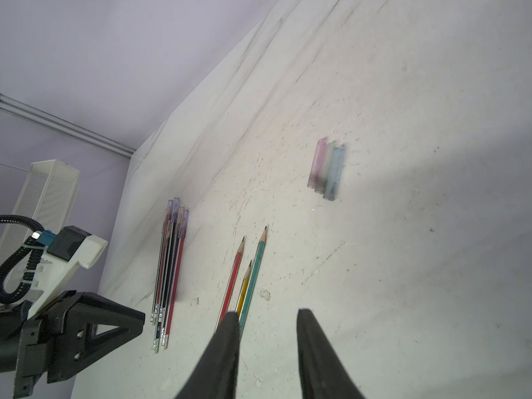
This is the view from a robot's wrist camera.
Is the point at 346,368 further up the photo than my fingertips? No.
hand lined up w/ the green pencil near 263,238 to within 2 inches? no
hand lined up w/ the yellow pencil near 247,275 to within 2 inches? no
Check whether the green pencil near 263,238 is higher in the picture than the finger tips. Yes.
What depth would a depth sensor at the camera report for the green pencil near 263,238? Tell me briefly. I'd estimate 10 inches.
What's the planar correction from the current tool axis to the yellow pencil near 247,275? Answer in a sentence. Move the gripper 1 inch to the left and 4 inches down.
